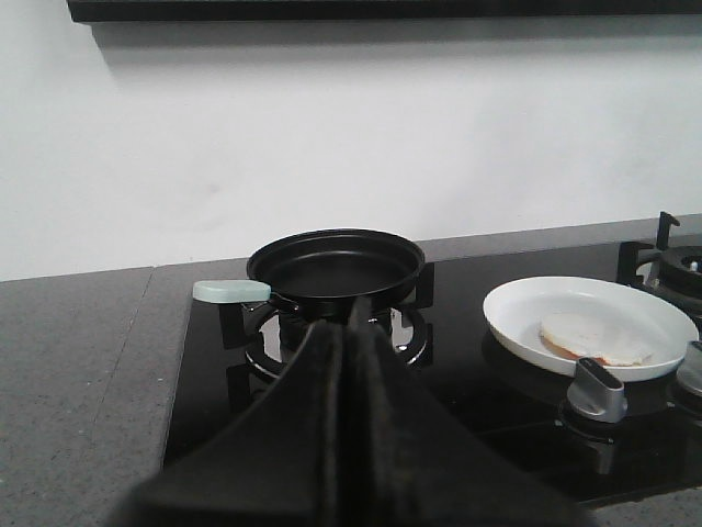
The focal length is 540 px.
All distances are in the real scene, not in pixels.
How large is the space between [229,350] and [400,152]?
387 millimetres

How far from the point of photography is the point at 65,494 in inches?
13.98

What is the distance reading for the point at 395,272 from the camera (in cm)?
53.2

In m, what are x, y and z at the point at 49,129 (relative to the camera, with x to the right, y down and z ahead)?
(-0.364, -0.132, 0.653)

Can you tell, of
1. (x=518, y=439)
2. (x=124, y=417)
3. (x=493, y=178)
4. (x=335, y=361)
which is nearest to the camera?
(x=335, y=361)

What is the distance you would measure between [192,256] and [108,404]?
326mm

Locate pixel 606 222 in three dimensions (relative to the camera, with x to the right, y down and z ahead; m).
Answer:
(0.416, -0.028, 0.886)

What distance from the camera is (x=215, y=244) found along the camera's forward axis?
75.5 centimetres

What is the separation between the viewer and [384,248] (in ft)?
1.839

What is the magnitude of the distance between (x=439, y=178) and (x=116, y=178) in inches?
17.40

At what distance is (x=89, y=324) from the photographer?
58.7cm

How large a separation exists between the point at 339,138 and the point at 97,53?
1.017ft

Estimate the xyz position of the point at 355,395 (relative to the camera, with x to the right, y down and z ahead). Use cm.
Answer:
(0.1, 2.8, 9.7)

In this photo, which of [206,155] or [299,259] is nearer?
[299,259]

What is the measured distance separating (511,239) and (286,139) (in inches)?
14.45

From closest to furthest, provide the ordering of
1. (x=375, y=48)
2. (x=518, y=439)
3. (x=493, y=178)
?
(x=518, y=439) → (x=375, y=48) → (x=493, y=178)

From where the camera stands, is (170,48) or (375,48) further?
(375,48)

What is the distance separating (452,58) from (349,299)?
1.463 ft

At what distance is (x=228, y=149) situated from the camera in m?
0.711

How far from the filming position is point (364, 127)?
741 millimetres

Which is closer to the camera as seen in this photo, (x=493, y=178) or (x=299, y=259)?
(x=299, y=259)

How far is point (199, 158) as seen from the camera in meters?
0.706

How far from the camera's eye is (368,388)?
3.54 inches
